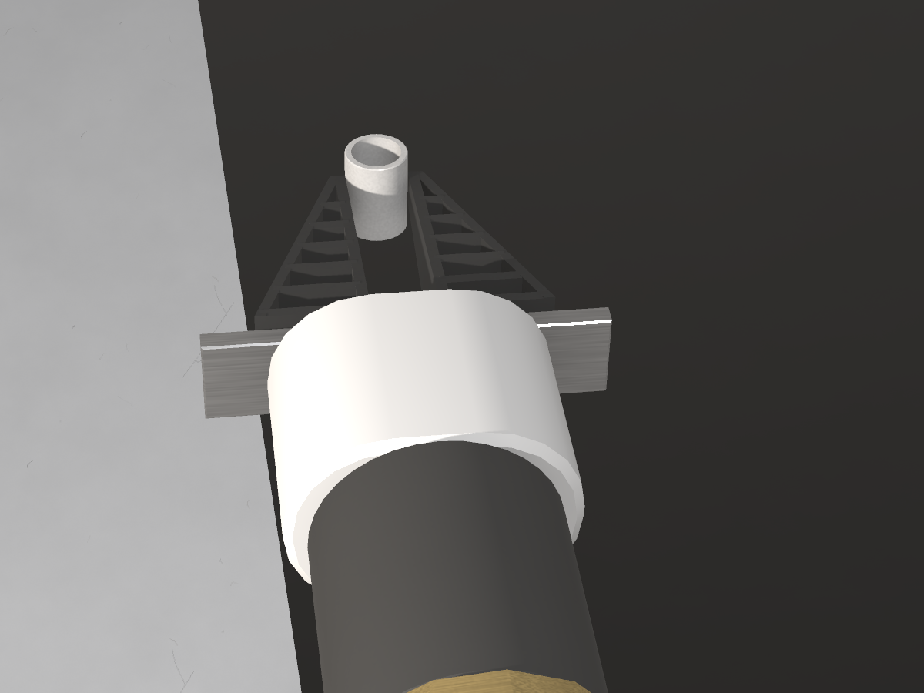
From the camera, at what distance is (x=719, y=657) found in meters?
1.308

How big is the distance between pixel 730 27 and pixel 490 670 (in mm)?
471

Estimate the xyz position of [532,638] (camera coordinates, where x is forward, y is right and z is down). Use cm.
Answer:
(46.4, 1.4, 5.9)

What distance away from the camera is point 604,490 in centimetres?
116.1

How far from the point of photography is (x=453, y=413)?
51.7 centimetres

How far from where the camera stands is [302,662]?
4.364ft

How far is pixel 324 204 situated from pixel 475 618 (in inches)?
6.98

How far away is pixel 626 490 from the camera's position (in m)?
1.159

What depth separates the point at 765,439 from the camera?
111.6cm

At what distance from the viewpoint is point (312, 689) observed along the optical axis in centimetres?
135.9

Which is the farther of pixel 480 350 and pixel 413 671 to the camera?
pixel 480 350

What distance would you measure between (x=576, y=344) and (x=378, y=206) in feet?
0.268

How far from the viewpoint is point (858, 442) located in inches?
43.92

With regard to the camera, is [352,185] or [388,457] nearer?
[388,457]

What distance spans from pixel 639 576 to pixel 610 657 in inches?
3.82

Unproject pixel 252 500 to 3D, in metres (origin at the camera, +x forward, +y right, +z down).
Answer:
(1.507, -0.138, 0.102)

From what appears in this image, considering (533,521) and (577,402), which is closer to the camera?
(533,521)
